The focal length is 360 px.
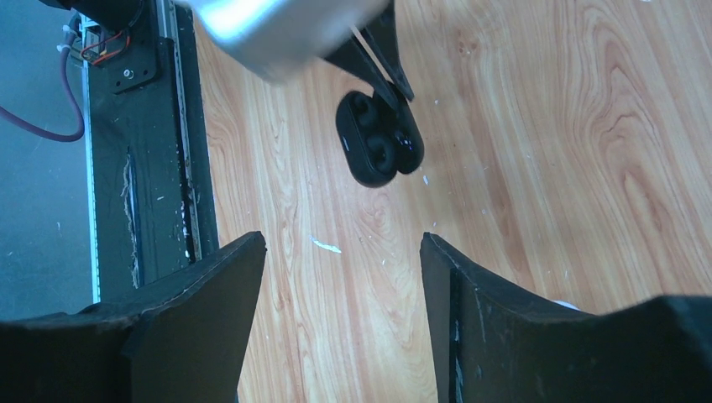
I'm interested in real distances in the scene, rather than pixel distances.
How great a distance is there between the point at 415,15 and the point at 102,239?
1.336 ft

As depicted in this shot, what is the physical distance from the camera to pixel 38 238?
0.43 m

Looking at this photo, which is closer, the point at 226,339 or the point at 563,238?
the point at 226,339

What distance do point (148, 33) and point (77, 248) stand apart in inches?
10.38

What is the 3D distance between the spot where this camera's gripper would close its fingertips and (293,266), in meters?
0.20

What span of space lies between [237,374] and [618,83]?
0.33m

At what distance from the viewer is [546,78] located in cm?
29.4

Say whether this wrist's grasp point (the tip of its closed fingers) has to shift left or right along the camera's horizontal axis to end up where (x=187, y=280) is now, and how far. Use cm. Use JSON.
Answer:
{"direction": "left", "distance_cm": 3.7}

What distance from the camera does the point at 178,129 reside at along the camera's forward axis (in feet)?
1.31

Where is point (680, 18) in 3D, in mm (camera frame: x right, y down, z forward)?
(249, -138, 272)

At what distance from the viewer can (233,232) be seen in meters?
0.36

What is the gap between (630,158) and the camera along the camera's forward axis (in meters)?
0.27

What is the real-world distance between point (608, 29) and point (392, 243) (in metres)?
0.24

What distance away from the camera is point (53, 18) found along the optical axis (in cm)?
47.9

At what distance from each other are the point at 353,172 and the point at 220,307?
146 mm

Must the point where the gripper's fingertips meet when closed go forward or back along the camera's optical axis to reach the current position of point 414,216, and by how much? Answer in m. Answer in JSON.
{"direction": "forward", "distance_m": 0.160}

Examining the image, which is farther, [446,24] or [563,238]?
[446,24]

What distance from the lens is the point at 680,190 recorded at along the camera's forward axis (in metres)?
0.26

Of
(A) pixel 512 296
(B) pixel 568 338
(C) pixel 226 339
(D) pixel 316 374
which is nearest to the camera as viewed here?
(B) pixel 568 338

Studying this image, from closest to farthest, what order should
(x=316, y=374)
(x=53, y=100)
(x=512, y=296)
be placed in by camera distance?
(x=512, y=296) → (x=316, y=374) → (x=53, y=100)

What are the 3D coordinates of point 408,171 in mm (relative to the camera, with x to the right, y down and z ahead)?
(35, -17, 226)

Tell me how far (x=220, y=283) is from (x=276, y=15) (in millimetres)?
70

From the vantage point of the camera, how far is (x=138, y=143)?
407 mm

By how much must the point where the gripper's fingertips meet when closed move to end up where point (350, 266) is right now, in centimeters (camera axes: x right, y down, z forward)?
(0.4, 4.1, 17.0)

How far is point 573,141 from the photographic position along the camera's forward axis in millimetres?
281

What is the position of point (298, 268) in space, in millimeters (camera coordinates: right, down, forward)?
(-50, 64, 333)

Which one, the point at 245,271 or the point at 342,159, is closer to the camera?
the point at 245,271
